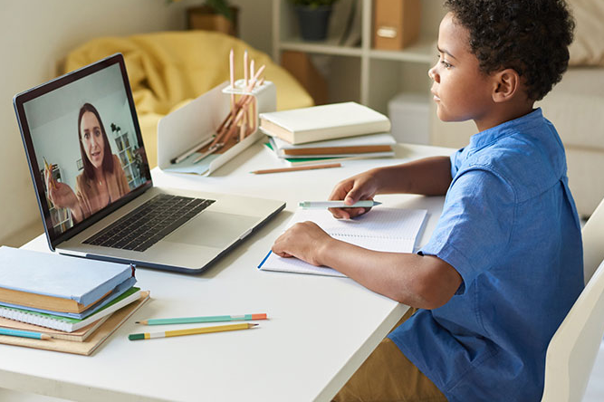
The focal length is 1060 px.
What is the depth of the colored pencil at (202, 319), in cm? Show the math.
Edge pixels: (137, 323), (268, 316)
Real size across the view ≈ 17.4 cm
Size in the image = √((268 - 137)² + (323 - 316)²) = 131 px
Distance = focal length · real size / size in the image = 1060 · 17.4 / 131 = 140.8 cm
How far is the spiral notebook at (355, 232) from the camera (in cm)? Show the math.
Edge pixels: (267, 254), (416, 249)
Real size across the view ≈ 23.9 cm
Size in the image = √((416 - 267)² + (254 - 249)²) = 149 px
Distance = focal length · real size / size in the image = 1060 · 23.9 / 149 = 170.0 cm
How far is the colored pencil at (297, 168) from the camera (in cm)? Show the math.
Edge pixels: (252, 172), (341, 164)
Real size across the view ≈ 17.2 cm
Size in the image = √((341 - 252)² + (172 - 164)²) = 89 px
Distance = focal length · real size / size in the image = 1060 · 17.2 / 89 = 204.9 cm
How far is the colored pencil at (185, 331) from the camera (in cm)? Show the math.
Edge pixels: (128, 338), (257, 325)
Real size across the view ≈ 16.8 cm
Size in the image = √((257 - 128)² + (338 - 325)²) = 130 px
Distance = focal length · real size / size in the image = 1060 · 16.8 / 130 = 137.0 cm
